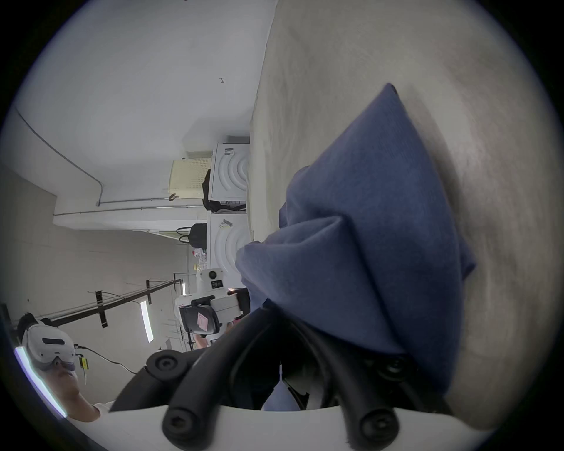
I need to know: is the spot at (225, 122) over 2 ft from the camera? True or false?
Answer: true
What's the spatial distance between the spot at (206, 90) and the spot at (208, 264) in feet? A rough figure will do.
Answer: 4 ft
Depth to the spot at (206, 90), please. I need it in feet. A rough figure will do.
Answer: 3 ft
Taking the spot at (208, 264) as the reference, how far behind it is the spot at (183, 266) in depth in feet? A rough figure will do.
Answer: 14 ft
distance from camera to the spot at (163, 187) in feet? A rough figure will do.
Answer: 6 ft
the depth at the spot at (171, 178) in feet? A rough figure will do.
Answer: 5 ft
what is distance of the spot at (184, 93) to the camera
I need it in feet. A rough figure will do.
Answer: 3 ft
